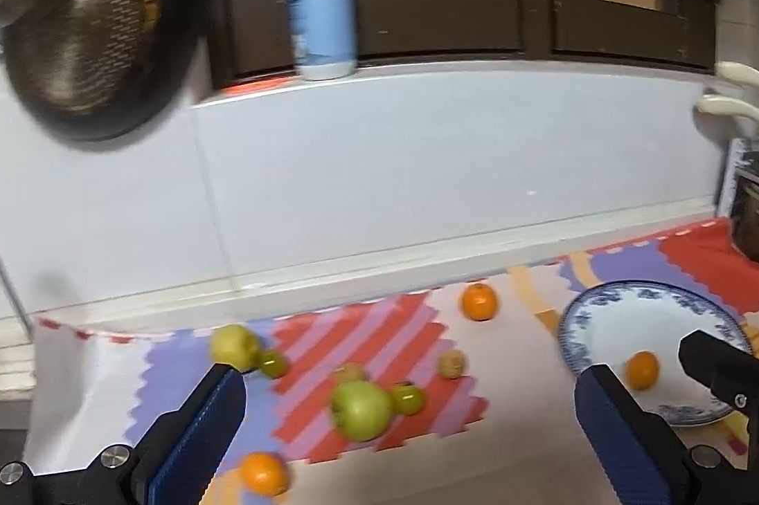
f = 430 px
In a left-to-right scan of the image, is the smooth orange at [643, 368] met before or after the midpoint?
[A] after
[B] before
[A] after
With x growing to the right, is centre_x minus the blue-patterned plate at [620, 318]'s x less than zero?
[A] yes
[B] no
[A] yes
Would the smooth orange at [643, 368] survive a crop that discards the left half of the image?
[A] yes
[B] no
[A] yes
